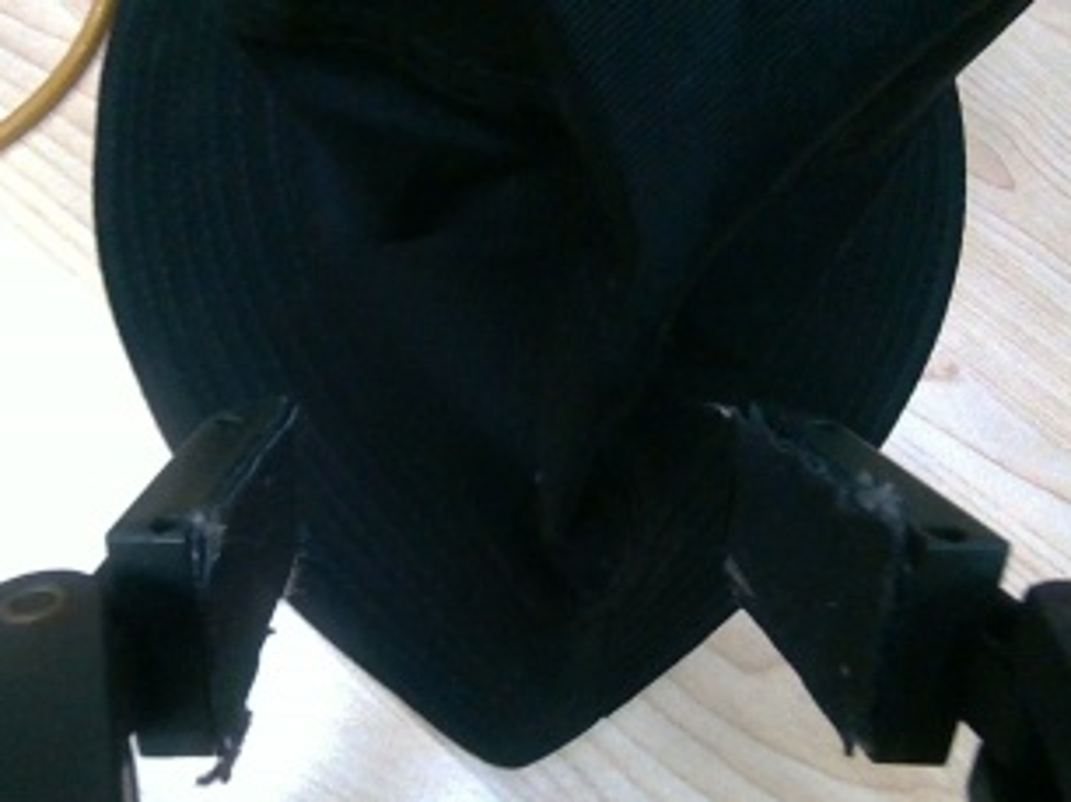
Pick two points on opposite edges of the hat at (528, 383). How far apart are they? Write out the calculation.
Physical span ≈ 21.9 cm
Endpoints: (141, 383), (911, 383)
Span in the image = 911 - 141 = 770 px
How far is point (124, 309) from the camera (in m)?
0.209
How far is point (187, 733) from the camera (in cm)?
7.3
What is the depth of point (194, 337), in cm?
20.5
